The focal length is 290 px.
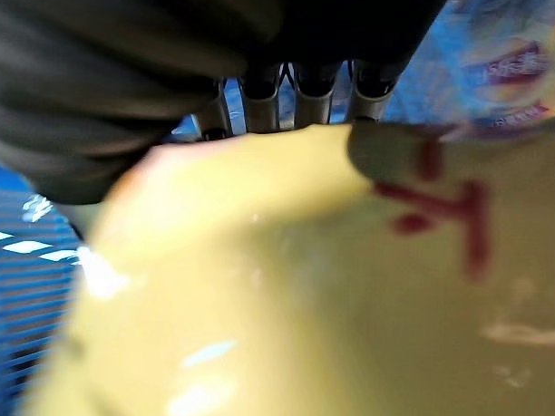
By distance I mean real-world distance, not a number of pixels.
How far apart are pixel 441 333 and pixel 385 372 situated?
19 millimetres

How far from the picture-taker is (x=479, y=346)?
0.242 ft

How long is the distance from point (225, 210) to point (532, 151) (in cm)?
10.4

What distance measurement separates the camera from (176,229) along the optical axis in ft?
0.267

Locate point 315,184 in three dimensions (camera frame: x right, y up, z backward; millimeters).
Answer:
(13, 8, -98)

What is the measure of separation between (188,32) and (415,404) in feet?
0.332

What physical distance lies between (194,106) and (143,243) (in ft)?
0.122

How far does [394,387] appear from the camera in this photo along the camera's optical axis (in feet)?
0.225

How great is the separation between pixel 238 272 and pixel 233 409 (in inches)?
1.24

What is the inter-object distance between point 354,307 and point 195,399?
0.151ft

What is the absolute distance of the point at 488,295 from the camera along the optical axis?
8.0 centimetres

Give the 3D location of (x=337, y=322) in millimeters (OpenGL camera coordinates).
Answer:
(16, -31, -78)

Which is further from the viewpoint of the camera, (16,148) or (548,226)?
(548,226)

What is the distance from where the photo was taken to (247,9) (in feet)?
0.222

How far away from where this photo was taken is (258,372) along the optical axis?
7.1 cm

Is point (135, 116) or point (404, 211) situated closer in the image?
point (135, 116)

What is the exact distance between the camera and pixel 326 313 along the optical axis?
0.079 metres

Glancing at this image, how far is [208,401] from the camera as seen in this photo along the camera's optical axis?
0.060m

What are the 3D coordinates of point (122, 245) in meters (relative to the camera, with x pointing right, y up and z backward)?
(-0.041, -0.010, -0.074)

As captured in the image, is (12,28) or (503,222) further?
(503,222)

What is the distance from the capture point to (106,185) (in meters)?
0.077
